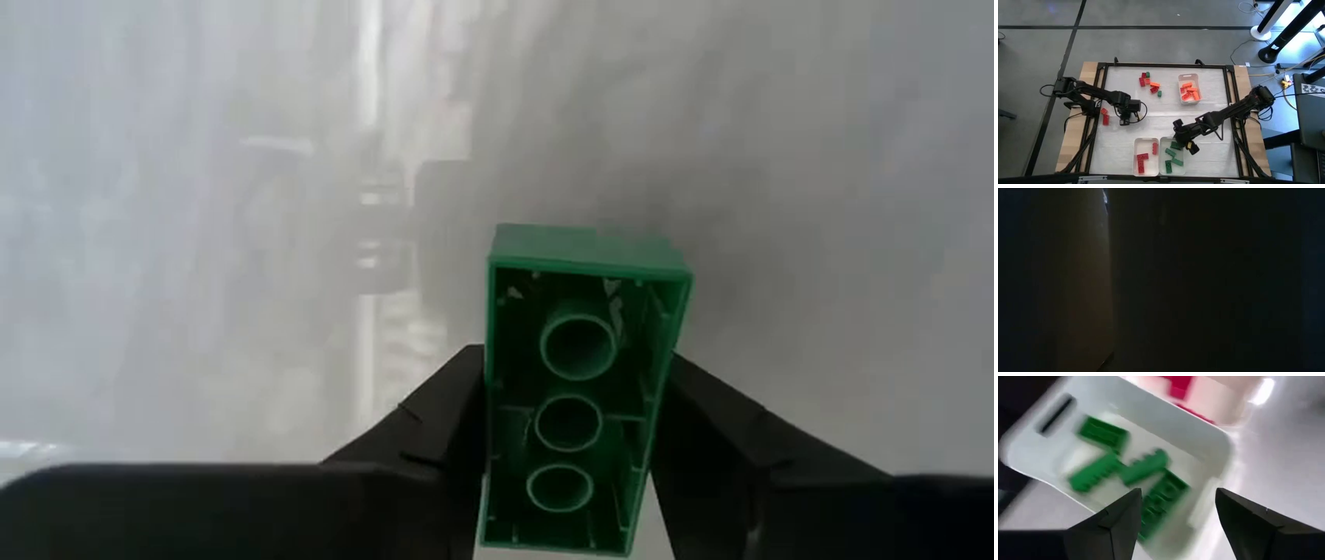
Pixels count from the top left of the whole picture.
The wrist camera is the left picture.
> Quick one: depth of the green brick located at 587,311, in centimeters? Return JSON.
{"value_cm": 7.8}
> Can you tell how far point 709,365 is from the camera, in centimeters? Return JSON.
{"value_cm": 12.4}
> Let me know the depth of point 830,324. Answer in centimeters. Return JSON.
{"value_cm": 11.8}
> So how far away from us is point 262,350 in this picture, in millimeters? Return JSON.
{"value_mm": 126}
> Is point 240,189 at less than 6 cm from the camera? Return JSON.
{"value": false}
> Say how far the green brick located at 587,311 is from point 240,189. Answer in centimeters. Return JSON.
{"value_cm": 8.3}
